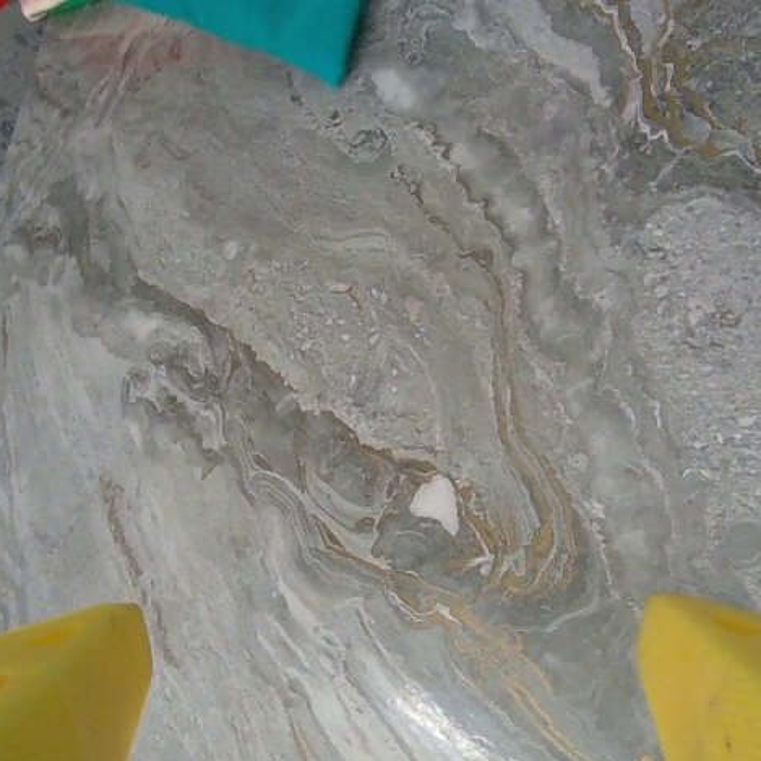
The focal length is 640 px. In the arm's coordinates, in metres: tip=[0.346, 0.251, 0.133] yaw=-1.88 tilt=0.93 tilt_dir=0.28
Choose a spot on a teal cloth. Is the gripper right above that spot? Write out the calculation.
Teal cloth: at (310, 33)
Where the gripper would land: (631, 599)
Error right in the image ~ -0.106 m
Error up in the image ~ 0.252 m
Image right, in the arm's axes = (cos(yaw), sin(yaw)) = (cos(-1.88), sin(-1.88)) = (-0.304, -0.953)
Image up, in the arm's axes = (-sin(yaw), cos(yaw)) = (0.953, -0.304)
Move = error right * image right + error up * image up = -0.106 * (-0.304, -0.953) + 0.252 * (0.953, -0.304) = (0.272, 0.024) m
Goal = tip + move = (0.346, 0.251) + (0.272, 0.024) = (0.618, 0.275) m
Length of the move = sqrt(0.272**2 + 0.024**2) = 0.273 m
Lined up (within 0.02 m)? 0.273 >= 0.02, so no
